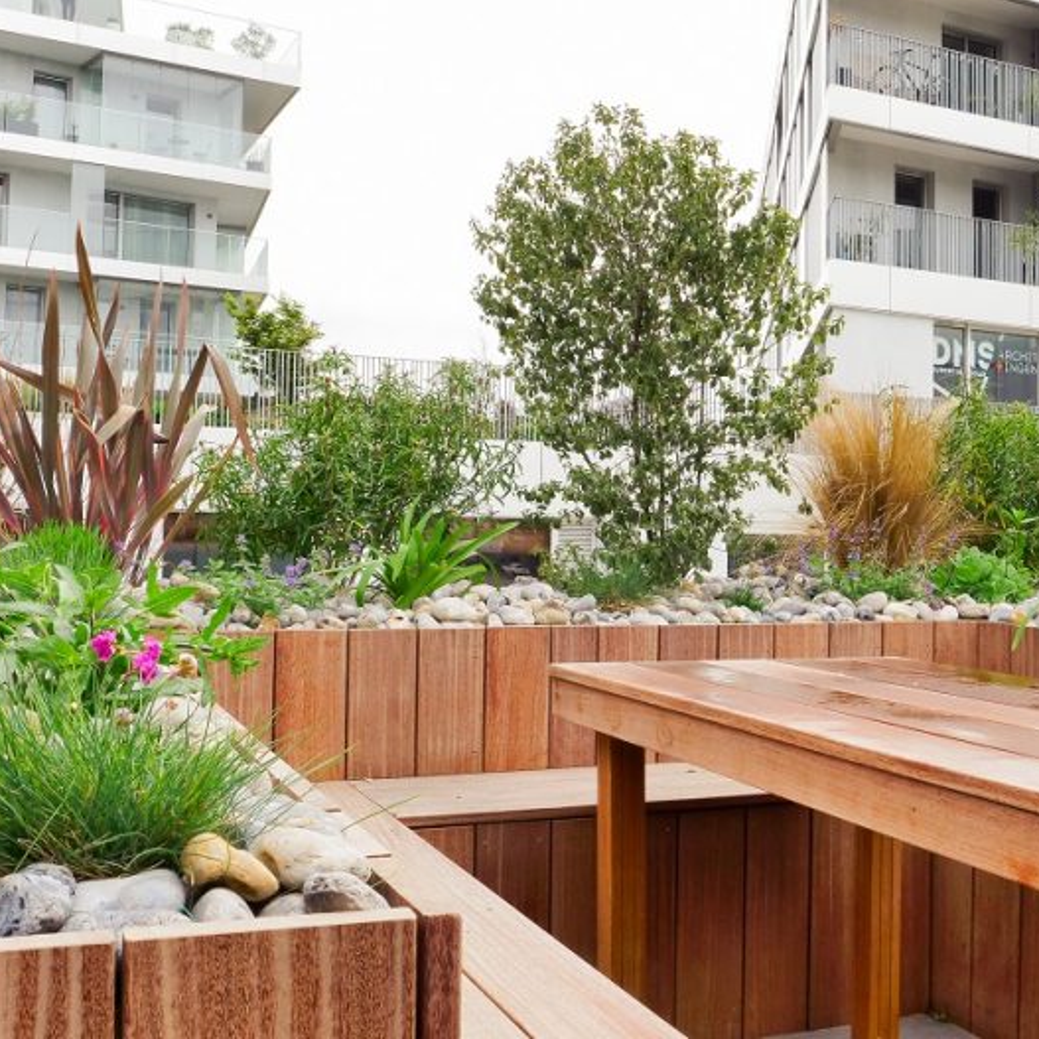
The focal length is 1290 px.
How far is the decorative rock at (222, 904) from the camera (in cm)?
102.4
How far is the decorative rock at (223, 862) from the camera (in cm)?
107.7
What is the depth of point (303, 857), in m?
1.12
